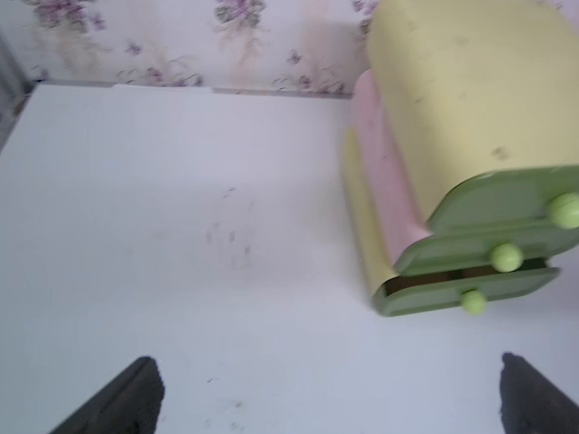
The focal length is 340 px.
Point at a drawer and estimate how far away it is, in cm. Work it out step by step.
Position in the image: (430, 291)
Edges: (373, 299), (558, 271)
Size in the image = √((558 − 373)² + (299 − 271)²) = 187 px
Physical size ≈ 19.5 cm
Depth = focal length × physical size / size in the image = 340 × 19.5 / 187 = 35.5 cm
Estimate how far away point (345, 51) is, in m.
0.525
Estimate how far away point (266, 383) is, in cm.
31.4
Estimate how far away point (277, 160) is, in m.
0.462
